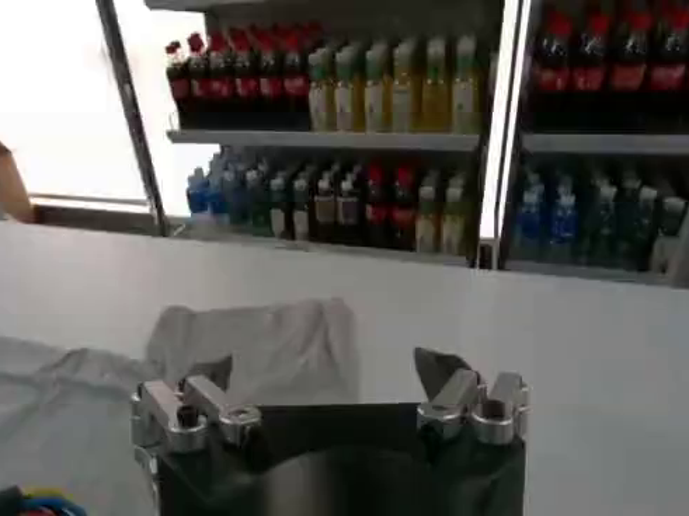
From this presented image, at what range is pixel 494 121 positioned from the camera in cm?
101.3

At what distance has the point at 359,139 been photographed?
47.27 inches

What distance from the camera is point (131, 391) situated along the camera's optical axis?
0.35m

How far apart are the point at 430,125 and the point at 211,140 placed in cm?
61.8

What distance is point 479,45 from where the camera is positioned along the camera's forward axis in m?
1.08

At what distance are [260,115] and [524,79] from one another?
27.07 inches

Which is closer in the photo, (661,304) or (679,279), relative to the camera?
(661,304)

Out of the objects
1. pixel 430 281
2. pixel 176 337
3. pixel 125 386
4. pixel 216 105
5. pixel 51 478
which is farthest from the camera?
pixel 216 105

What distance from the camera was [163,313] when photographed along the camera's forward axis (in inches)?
17.21

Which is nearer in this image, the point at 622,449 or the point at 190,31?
the point at 622,449

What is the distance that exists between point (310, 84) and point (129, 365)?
0.99m

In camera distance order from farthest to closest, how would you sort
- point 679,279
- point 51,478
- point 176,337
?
point 679,279 → point 176,337 → point 51,478

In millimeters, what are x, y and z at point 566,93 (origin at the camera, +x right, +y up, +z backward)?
(486, 363, -1060)

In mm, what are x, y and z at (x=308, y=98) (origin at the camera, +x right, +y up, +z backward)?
(-100, 423, -1242)

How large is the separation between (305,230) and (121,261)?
0.86 m

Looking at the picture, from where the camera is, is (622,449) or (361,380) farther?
(361,380)

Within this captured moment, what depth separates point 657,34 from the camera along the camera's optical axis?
3.215ft

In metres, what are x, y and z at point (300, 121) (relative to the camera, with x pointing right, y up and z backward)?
(-0.121, 0.372, -1.268)

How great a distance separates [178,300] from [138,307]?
0.04 meters

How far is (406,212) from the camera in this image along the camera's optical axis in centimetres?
126.3

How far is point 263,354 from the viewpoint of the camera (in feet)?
1.26

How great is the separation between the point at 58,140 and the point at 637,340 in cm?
271.8

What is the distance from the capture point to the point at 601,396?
333 mm
